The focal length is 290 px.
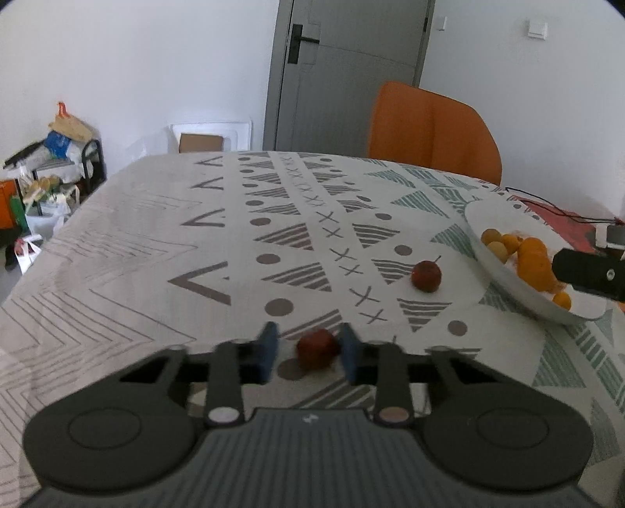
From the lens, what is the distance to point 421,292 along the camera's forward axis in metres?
0.224

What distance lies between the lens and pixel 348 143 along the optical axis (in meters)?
1.643

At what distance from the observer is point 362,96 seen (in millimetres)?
1478

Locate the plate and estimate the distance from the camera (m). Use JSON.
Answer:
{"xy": [488, 219], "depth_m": 0.303}

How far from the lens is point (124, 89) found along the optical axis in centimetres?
116.0

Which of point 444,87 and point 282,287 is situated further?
point 444,87

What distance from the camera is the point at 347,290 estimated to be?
21.3 cm

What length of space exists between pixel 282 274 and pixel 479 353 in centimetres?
15.8

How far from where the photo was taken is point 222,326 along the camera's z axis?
0.170 m

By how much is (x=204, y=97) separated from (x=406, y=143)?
119.3cm

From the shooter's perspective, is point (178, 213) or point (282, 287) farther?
point (178, 213)

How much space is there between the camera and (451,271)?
0.248 meters

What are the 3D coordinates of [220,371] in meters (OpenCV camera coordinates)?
(-0.026, 0.032, 0.079)

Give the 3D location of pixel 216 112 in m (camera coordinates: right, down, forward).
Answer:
(-0.517, -0.822, 1.394)

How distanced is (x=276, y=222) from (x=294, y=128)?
1460mm

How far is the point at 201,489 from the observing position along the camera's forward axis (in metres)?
0.036

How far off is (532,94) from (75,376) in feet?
4.525

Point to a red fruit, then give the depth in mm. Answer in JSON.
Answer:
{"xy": [317, 349], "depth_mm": 147}

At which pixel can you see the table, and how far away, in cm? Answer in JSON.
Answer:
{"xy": [129, 235], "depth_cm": 22.6}

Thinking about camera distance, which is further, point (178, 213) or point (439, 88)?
point (439, 88)
